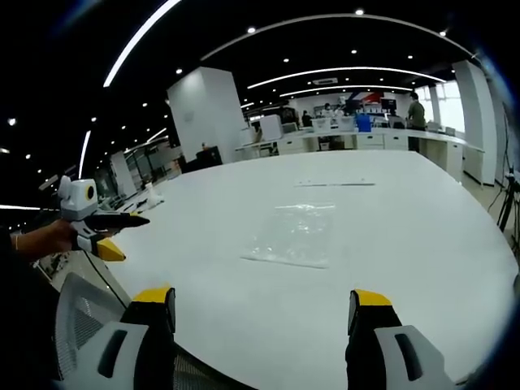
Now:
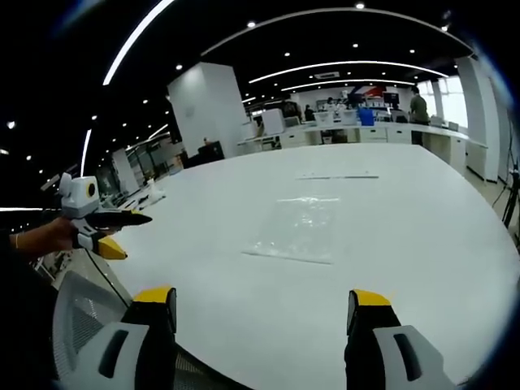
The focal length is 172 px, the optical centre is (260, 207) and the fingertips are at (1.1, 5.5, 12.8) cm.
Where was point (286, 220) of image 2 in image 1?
[283, 226]
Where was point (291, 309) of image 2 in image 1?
[289, 312]
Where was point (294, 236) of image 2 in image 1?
[291, 241]
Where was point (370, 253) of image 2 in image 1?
[366, 258]
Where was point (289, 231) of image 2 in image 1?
[286, 237]
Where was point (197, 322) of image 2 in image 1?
[196, 324]
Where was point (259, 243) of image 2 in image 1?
[257, 249]
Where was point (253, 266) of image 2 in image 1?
[251, 271]
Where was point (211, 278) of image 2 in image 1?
[210, 282]
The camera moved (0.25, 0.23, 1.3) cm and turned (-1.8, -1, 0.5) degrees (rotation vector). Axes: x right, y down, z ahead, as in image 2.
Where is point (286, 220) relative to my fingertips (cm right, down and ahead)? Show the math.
Match in image 1: (283, 226)
Lens distortion: small
Without the rotation = (283, 226) rotated by (1.8, 1, -0.5) degrees = (286, 220)
Disparity in x = 286 - 286 = 0 px, too small to triangulate
Estimated depth ~ 39.2 cm
Right of the camera ~ 6.0 cm
Down from the camera ~ 3.1 cm
Offset = (right, down, depth) - fingertips = (6.0, 3.1, 39.2) - (1.1, 5.5, 12.8) = (4.9, -2.4, 26.4) cm
Would the fingertips close on that exact spot? no
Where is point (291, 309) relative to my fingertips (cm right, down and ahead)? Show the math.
Match in image 1: (289, 312)
Lens distortion: too large to triangulate
Estimated depth ~ 19.8 cm
Right of the camera ~ 4.1 cm
Down from the camera ~ 13.7 cm
Offset = (right, down, depth) - fingertips = (4.1, 13.7, 19.8) - (1.1, 5.5, 12.8) = (3.0, 8.2, 7.0) cm
Would the fingertips close on that exact spot? no
